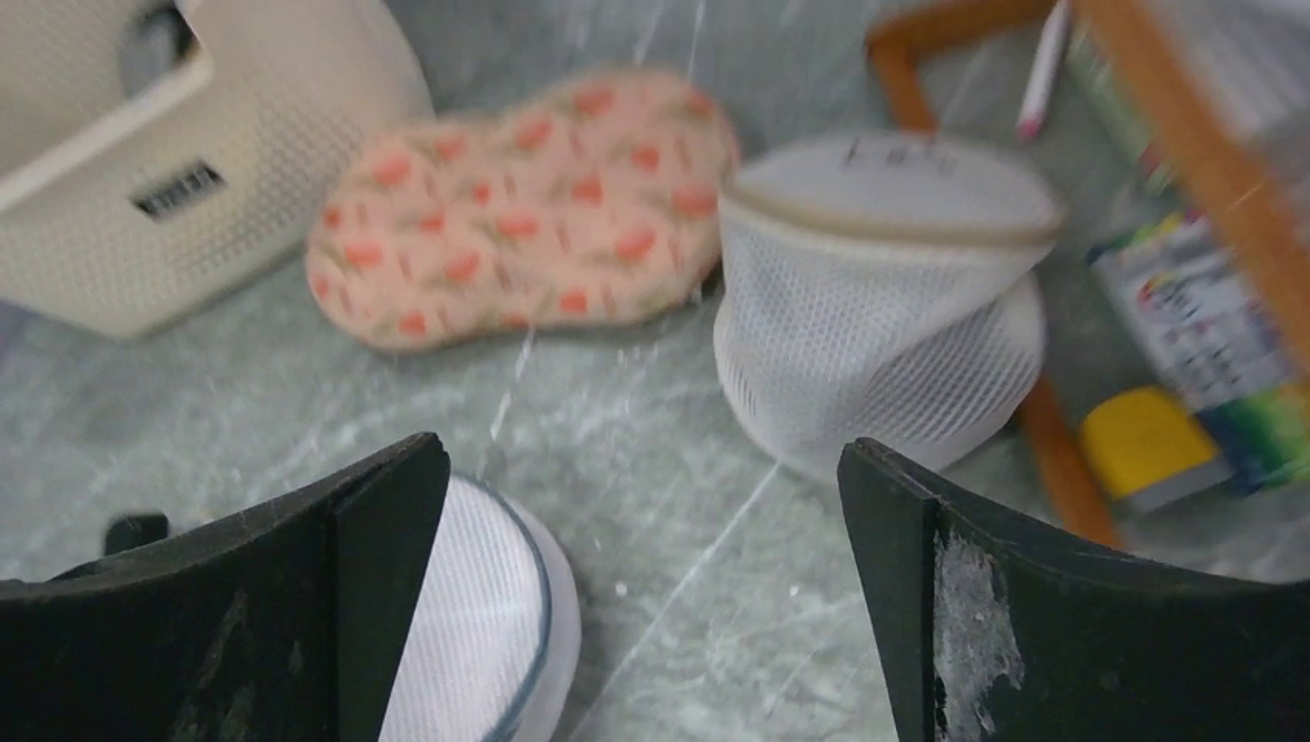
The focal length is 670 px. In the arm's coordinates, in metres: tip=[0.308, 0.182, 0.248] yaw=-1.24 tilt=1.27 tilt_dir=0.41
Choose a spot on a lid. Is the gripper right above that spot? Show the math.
Lid: at (902, 186)
Where the gripper would land: (770, 567)
Gap right in the image ≈ 0.082 m
Gap up in the image ≈ 0.156 m
Image right, in the arm's axes = (cos(yaw), sin(yaw)) = (cos(-1.24), sin(-1.24)) = (0.325, -0.946)
Image up, in the arm's axes = (-sin(yaw), cos(yaw)) = (0.946, 0.325)
Move = gap right × image right + gap up × image up = 0.082 × (0.325, -0.946) + 0.156 × (0.946, 0.325) = (0.174, -0.027) m
Goal = tip + move = (0.308, 0.182) + (0.174, -0.027) = (0.482, 0.155) m
Distance to move = √(0.174² + (-0.027)²) = 0.176 m
Lined up (within 0.02 m)? 0.176 ≥ 0.02, so no
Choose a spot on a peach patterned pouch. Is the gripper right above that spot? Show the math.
Peach patterned pouch: at (516, 220)
Where the gripper would land: (770, 567)
Gap right in the image ≈ -0.149 m
Gap up in the image ≈ 0.218 m
Image right, in the arm's axes = (cos(yaw), sin(yaw)) = (cos(-1.24), sin(-1.24)) = (0.325, -0.946)
Image up, in the arm's axes = (-sin(yaw), cos(yaw)) = (0.946, 0.325)
Move = gap right × image right + gap up × image up = -0.149 × (0.325, -0.946) + 0.218 × (0.946, 0.325) = (0.158, 0.212) m
Goal = tip + move = (0.308, 0.182) + (0.158, 0.212) = (0.466, 0.394) m
Distance to move = √(0.158² + 0.212²) = 0.264 m
Lined up (within 0.02 m)? 0.264 ≥ 0.02, so no
